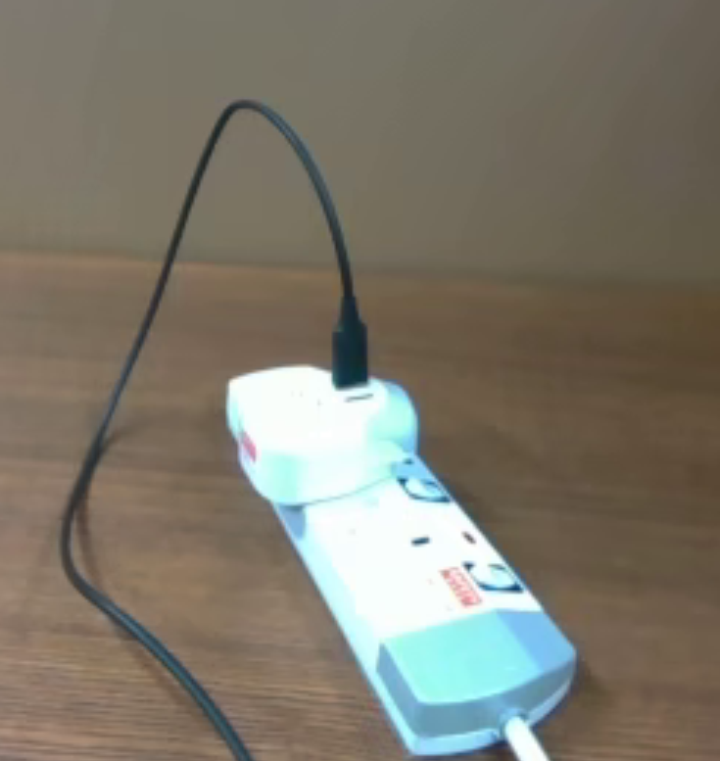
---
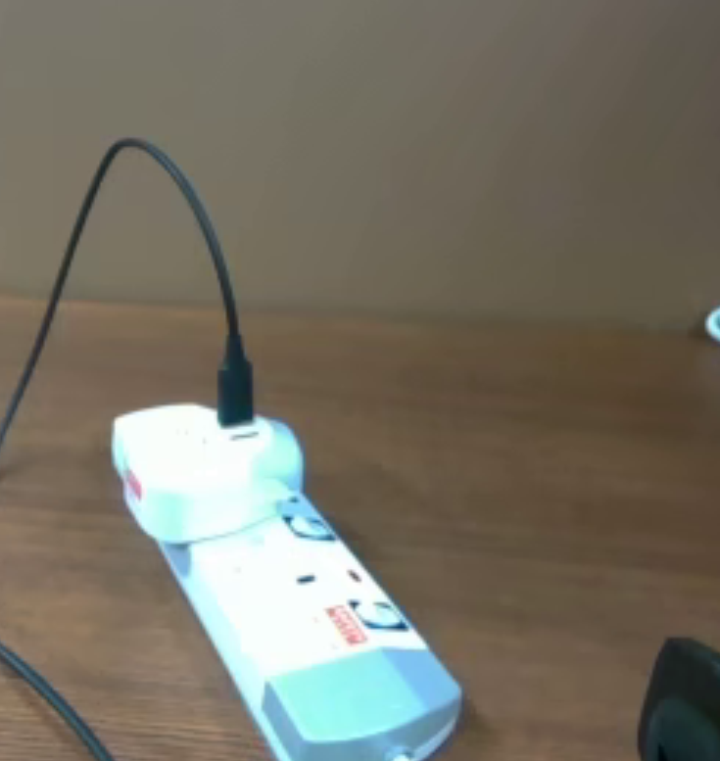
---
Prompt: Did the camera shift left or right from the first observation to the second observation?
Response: right

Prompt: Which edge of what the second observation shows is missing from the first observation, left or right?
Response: right

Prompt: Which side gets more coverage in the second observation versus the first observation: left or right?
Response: right

